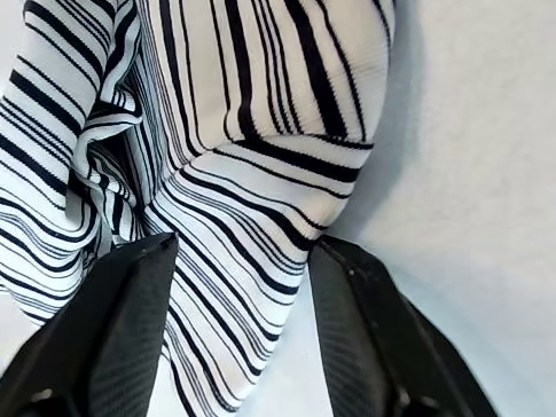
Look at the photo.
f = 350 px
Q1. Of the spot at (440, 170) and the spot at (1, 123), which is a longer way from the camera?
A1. spot at (1, 123)

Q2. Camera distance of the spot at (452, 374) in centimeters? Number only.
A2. 5.8

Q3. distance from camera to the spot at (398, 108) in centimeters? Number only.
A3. 8.2

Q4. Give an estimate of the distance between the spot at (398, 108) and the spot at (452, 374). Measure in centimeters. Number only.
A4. 5.5

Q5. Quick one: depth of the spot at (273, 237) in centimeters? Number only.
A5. 9.7

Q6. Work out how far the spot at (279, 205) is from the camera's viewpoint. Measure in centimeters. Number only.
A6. 9.4

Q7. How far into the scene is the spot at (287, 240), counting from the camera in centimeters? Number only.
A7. 9.5

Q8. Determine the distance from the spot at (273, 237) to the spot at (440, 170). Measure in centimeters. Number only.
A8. 4.4

